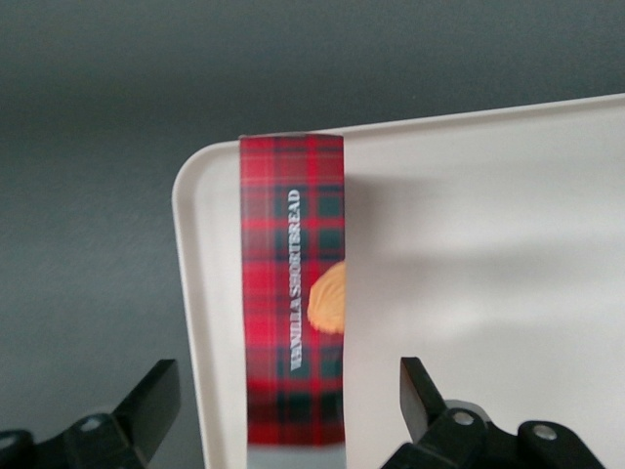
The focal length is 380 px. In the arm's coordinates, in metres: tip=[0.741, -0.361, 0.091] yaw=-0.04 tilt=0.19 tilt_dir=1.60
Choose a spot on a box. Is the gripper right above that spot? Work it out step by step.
Box: pixel (292, 293)
Going straight down, the gripper lands at: (287, 360)
Offset right in the picture: about 0.004 m
Offset up in the picture: about 0.032 m
Picture right, in the arm's axes = (cos(yaw), sin(yaw)) = (cos(-0.04), sin(-0.04)) = (0.999, -0.040)
Picture up, in the arm's axes = (-sin(yaw), cos(yaw)) = (0.040, 0.999)
Move = offset right * picture right + offset up * picture up = 0.004 * (0.999, -0.040) + 0.032 * (0.040, 0.999) = (0.005, 0.032) m
New position = tip + move = (0.741, -0.361) + (0.005, 0.032) = (0.746, -0.329) m
Distance to move = sqrt(0.005^2 + 0.032^2) = 0.032 m
Lined up (within 0.02 m)? 0.032 >= 0.02, so no
